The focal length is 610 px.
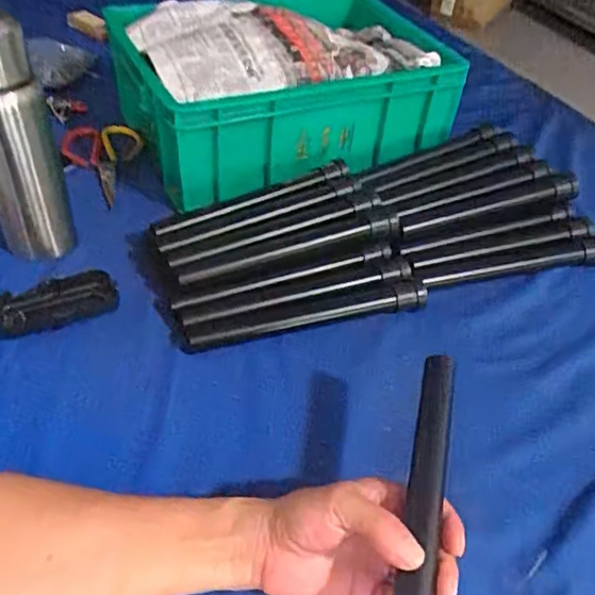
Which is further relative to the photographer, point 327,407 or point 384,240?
point 384,240

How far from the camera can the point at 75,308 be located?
59.8cm

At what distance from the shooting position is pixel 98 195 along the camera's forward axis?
0.74 m

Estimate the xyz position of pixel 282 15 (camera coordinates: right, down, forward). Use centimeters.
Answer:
(-1.8, -34.7, 74.8)

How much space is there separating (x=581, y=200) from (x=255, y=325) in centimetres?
43.8

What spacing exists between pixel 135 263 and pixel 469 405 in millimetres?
380

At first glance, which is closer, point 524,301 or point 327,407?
point 327,407

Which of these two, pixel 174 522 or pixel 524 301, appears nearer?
pixel 174 522

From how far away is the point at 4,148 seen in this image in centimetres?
57.7

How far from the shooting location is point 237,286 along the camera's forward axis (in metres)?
0.61

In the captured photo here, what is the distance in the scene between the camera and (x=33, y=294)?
603mm

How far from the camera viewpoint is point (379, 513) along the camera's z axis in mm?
375

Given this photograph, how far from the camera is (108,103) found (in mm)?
897

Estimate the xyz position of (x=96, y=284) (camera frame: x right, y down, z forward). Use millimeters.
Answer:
(-198, -13, 607)

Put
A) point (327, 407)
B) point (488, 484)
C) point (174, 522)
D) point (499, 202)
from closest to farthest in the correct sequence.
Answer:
point (174, 522) < point (488, 484) < point (327, 407) < point (499, 202)

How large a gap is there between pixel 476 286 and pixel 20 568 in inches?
19.43

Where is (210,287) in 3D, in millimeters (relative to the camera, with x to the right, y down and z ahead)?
(-87, -10, 611)

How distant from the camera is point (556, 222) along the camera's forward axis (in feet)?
2.40

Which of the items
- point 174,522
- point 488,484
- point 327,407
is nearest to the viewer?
point 174,522

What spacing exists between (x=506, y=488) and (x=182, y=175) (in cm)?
46.0

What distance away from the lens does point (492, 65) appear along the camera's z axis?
103.2 cm

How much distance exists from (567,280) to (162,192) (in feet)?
1.60

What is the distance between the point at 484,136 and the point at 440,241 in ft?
0.68
